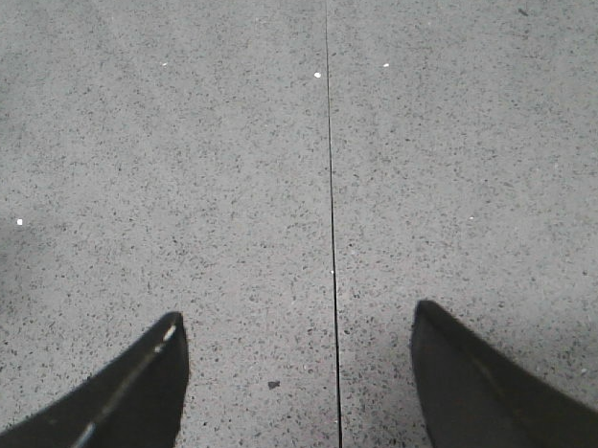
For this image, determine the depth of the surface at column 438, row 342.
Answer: 9.6 cm
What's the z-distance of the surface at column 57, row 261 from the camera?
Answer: 36.2 cm
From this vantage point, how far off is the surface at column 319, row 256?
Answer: 32.9 cm
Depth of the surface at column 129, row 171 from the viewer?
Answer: 39.1 cm
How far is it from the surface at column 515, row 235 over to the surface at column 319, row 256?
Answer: 12.9 cm
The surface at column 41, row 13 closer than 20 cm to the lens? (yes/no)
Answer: no
